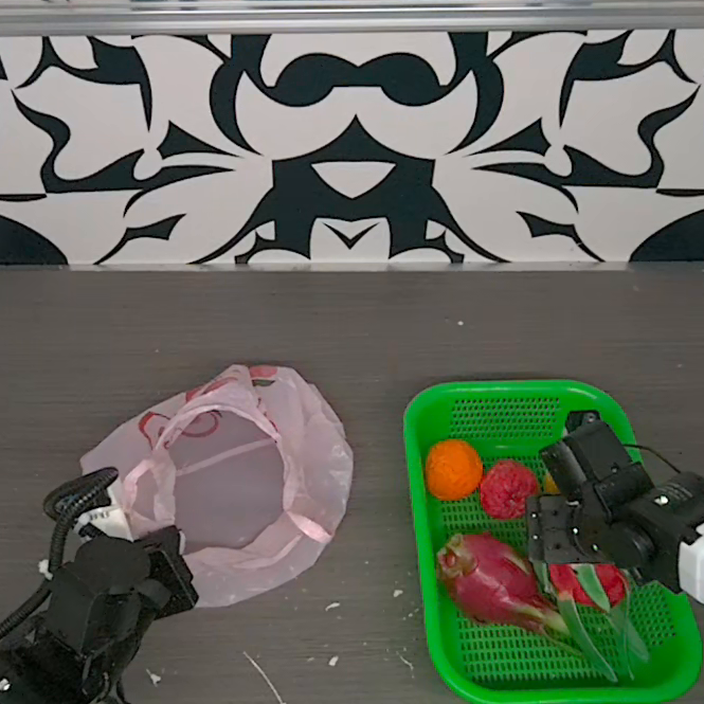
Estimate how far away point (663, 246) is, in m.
1.252
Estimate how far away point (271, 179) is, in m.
1.167
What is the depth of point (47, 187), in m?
1.174
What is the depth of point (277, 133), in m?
1.117
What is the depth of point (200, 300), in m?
1.275
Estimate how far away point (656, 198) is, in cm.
120.8
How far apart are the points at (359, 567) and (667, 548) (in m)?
0.420
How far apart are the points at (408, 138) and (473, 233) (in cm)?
21.0
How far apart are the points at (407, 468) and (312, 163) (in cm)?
47.4
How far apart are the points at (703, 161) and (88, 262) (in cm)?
94.2
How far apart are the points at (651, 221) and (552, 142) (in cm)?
22.2
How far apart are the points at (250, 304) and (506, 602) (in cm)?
63.7
